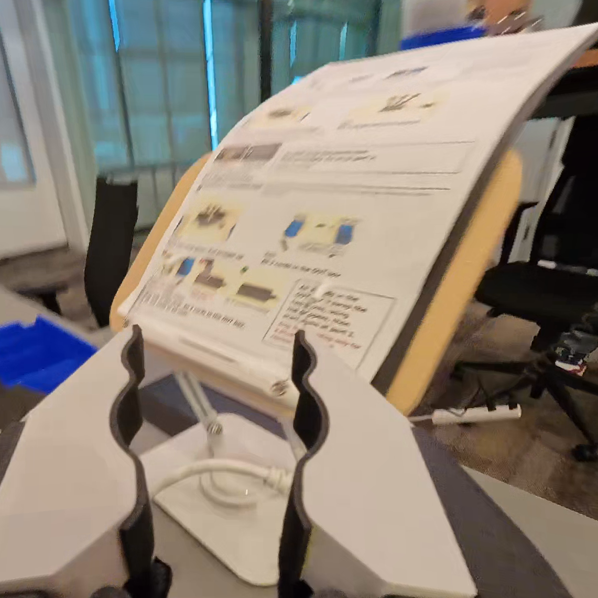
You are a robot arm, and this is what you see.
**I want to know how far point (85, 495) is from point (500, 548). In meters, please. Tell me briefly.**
About 0.07 metres.

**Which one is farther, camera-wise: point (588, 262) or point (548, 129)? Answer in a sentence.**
Point (548, 129) is further away.

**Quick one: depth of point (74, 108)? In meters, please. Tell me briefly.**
Depth: 4.82 metres.

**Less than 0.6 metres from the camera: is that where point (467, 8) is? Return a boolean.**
False

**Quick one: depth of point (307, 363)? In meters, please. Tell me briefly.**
Depth: 0.12 metres.

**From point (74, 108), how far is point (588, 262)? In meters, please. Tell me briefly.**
Just about 5.08 metres.

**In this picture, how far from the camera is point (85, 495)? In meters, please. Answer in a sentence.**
Its depth is about 0.06 metres.

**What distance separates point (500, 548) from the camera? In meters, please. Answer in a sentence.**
Its depth is about 0.07 metres.

